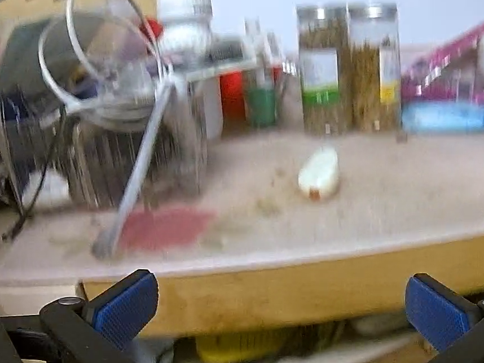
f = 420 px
Q1. Is a blue pack in the frame?
A1. yes

Q2. Could you estimate how far the small cream-white roll is from the camera? Measure in inches. Reply in plain English. It may not be in the frame, in which case answer 'None'.
A2. The camera's distance to the small cream-white roll comes out to 12.5 inches.

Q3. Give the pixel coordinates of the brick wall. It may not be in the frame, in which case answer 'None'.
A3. None

Q4. Locate the desk with one point. It may not be in the frame, in which case answer 'None'.
A4. (246, 293)

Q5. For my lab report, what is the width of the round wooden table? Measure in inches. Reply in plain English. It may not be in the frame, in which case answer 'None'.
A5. None

